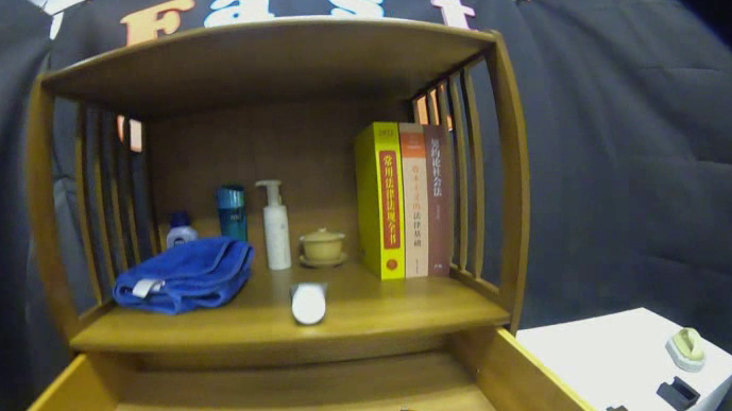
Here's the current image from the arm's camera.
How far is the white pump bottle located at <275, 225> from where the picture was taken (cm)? Its depth is about 63.3 cm.
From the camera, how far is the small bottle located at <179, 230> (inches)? 23.7 in or so.
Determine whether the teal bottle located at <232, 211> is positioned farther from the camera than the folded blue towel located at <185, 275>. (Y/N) Y
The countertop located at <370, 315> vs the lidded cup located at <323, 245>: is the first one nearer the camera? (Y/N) Y
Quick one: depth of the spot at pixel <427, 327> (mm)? About 352 mm from the camera.
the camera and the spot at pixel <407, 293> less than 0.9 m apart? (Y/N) Y
